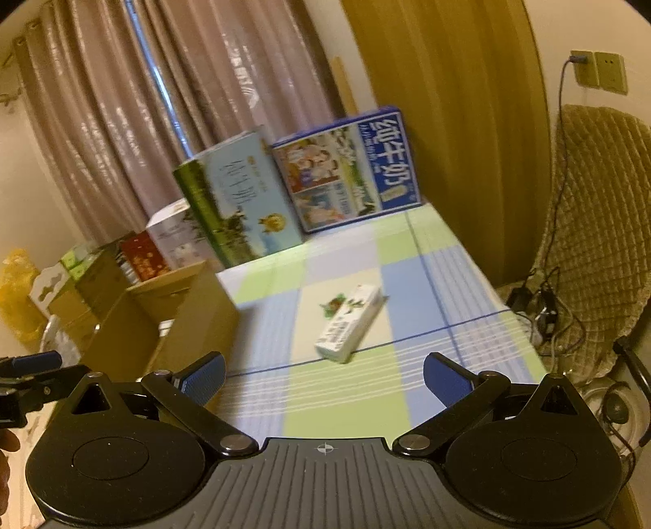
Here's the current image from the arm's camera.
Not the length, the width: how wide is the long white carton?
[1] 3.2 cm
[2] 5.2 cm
[2] 5.2 cm

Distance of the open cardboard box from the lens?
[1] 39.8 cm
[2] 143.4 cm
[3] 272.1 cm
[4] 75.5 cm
[1] 39.8 cm

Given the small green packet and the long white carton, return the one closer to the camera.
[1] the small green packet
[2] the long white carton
[2] the long white carton

